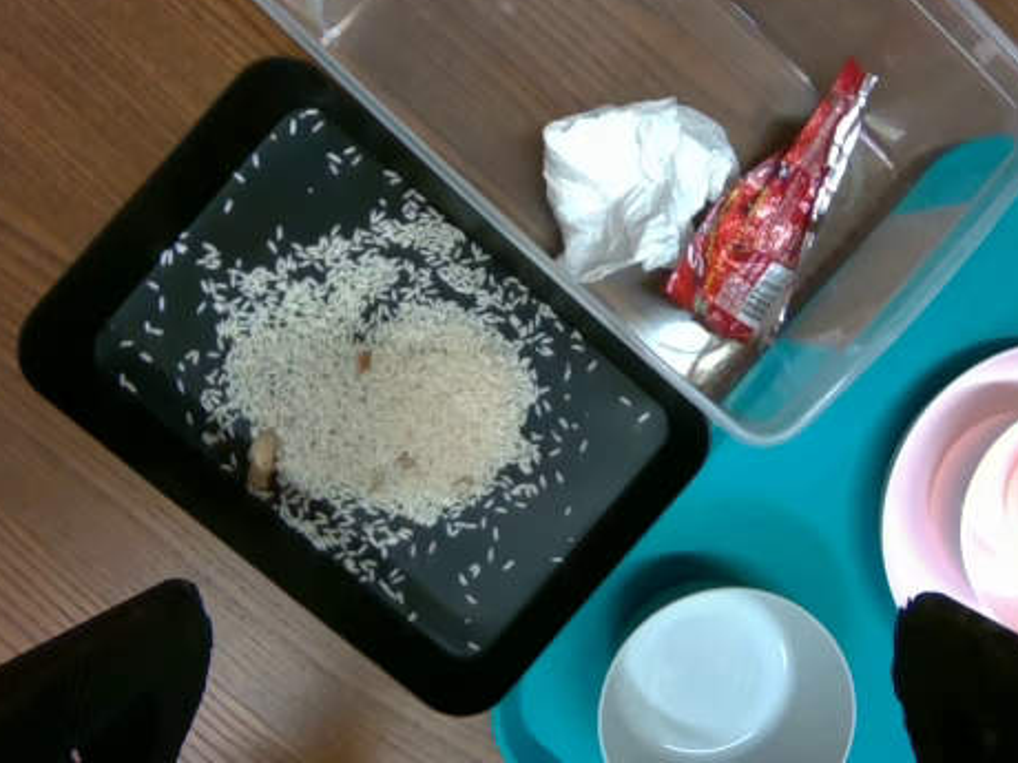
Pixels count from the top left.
- Could a parallel gripper set to 17 cm close around the white tissue near [638, 158]? Answer yes or no.
- yes
- depth of the black tray near [576, 529]
(in cm) Answer in a sentence.
- In this image, the depth of the black tray near [576, 529] is roughly 36.7 cm.
- Tell me the distance between the black tray near [576, 529] and the white tissue near [638, 158]. (in cm) Answer in a sentence.
- The white tissue near [638, 158] lies at a distance from the black tray near [576, 529] of about 18.4 cm.
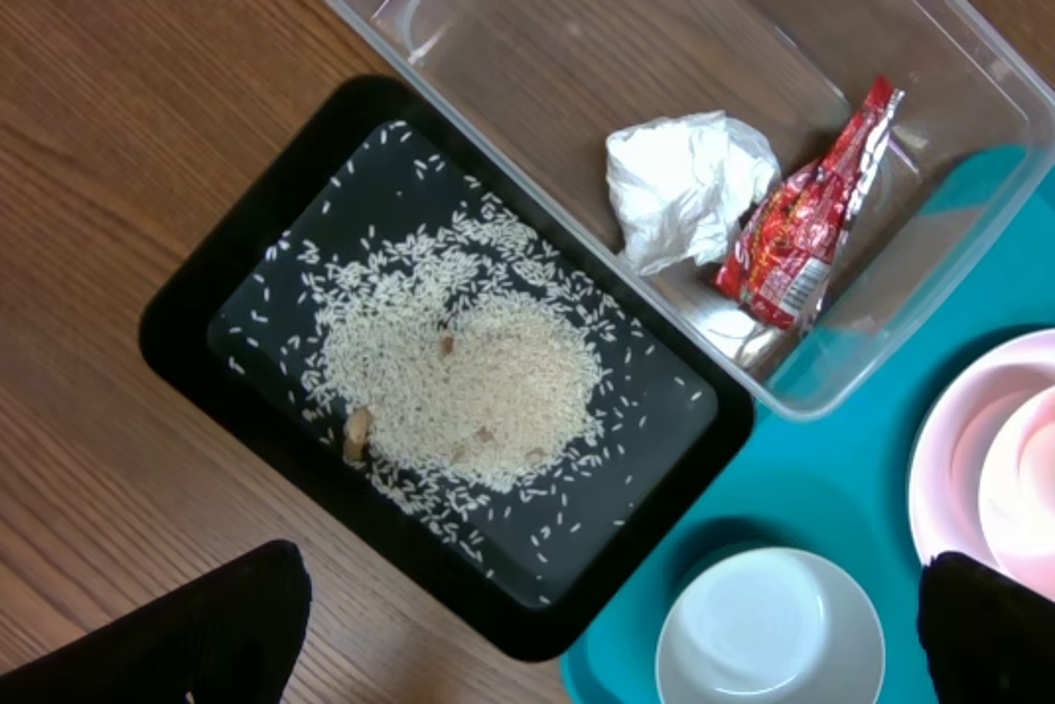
- depth of the black tray near [210, 298]
(in cm) Answer in a sentence.
- In this image, the depth of the black tray near [210, 298] is roughly 34.0 cm.
- Tell me the distance between the white tissue near [691, 164] and the red wrapper near [775, 271]. (in cm) Answer in a sentence.
- The red wrapper near [775, 271] lies at a distance from the white tissue near [691, 164] of about 6.9 cm.
